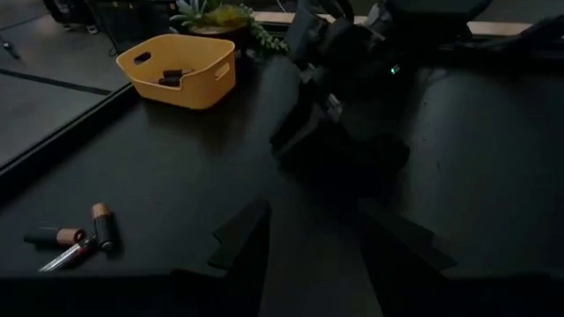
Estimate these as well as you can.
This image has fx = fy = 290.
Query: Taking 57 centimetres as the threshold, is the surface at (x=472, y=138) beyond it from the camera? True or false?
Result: false
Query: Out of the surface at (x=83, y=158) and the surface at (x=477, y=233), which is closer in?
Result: the surface at (x=477, y=233)
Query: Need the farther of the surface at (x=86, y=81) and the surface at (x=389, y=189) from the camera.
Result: the surface at (x=86, y=81)
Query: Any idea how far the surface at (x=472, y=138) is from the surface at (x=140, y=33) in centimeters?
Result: ~268.4 centimetres
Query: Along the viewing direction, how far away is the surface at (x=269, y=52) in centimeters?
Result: ~50.0 centimetres
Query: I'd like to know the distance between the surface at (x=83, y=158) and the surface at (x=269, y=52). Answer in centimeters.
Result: ~32.7 centimetres
